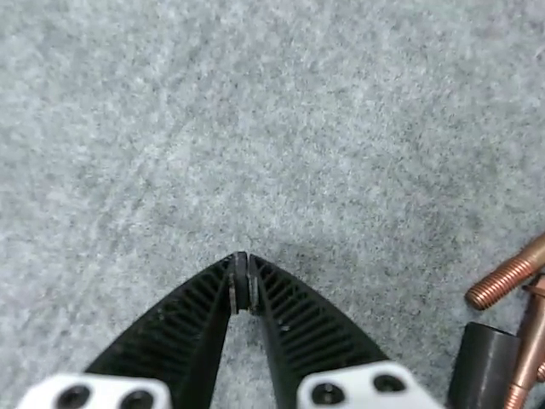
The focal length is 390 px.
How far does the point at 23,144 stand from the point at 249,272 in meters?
0.099

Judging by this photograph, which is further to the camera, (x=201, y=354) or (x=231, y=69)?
(x=231, y=69)

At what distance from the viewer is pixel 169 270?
14.6 cm

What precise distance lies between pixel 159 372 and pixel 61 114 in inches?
4.28

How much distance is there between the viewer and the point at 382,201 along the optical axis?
0.508 ft

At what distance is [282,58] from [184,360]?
115 millimetres

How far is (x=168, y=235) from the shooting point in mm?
147

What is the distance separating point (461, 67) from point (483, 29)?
0.066ft

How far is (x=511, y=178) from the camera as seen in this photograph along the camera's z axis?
160mm

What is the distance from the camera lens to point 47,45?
148 mm

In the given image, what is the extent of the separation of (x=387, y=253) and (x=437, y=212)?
26 millimetres

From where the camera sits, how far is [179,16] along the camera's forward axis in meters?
0.148

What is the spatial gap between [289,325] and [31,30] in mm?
145

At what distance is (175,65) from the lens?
0.148 meters

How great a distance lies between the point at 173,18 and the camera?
14.8 centimetres

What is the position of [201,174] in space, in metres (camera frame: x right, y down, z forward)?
(-0.024, -0.009, 0.149)

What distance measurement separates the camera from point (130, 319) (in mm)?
145

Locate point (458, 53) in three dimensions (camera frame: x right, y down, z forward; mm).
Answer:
(80, -59, 158)

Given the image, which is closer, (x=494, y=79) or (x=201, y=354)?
(x=201, y=354)

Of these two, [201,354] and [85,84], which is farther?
[85,84]

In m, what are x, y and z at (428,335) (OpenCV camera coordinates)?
(0.066, 0.055, 0.155)
